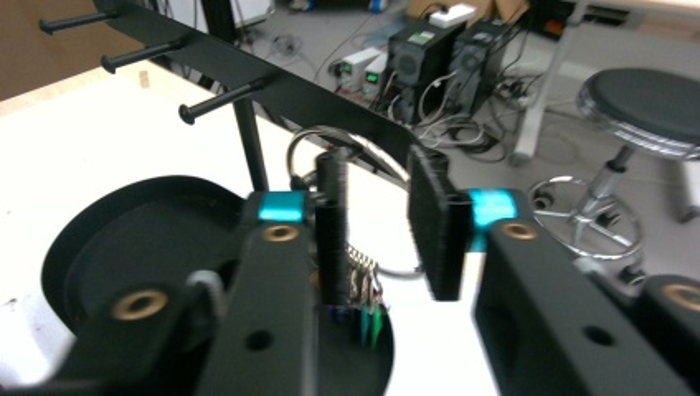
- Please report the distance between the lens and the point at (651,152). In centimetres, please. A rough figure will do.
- Depth: 71 cm.
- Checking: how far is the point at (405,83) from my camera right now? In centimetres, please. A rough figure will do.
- Depth: 147 cm.
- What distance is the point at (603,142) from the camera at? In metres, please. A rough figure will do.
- Roughly 1.50 m.
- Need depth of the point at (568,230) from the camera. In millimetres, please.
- That's 1127 mm.
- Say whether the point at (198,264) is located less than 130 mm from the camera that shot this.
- No.
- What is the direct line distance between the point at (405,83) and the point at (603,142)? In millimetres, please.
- Somewhere around 877 mm.
